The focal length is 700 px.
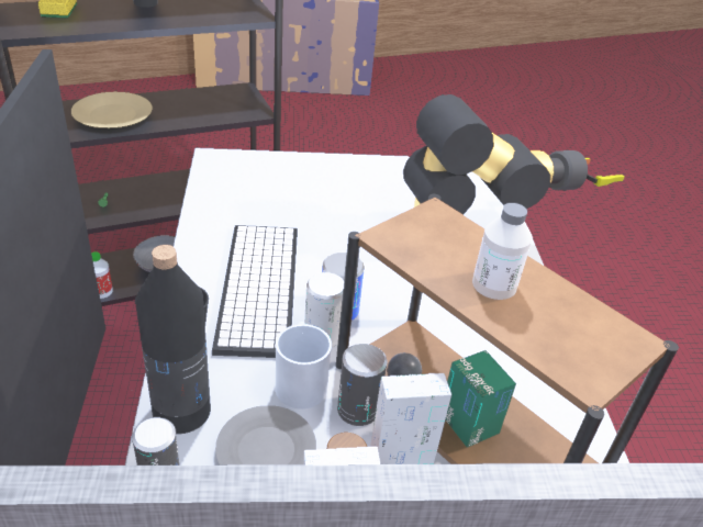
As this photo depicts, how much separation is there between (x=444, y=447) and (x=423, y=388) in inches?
7.21

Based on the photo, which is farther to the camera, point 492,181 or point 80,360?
point 80,360

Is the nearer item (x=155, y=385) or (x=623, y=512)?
(x=623, y=512)

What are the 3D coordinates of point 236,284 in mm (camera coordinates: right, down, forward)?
(-211, 39, 1289)

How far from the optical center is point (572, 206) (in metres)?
2.780

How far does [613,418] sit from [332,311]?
1.159 m

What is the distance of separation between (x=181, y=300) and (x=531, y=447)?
0.566 metres

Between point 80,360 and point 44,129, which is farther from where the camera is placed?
point 80,360

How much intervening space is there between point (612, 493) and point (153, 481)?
0.222 metres

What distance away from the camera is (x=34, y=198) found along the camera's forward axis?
1442 millimetres

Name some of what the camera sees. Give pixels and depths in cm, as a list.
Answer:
- box [478, 397]: 98.7 cm
- can [360, 383]: 101.5 cm
- keyboard [256, 291]: 127.9 cm

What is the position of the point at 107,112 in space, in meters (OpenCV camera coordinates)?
(-0.664, -0.411, 1.902)

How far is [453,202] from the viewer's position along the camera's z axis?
1.314 m

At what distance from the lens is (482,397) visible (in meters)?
0.980

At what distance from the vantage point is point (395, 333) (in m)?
1.230

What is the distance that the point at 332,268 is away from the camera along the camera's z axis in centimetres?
120.2

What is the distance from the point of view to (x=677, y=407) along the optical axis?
199.8cm

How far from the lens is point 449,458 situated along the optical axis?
3.404 feet
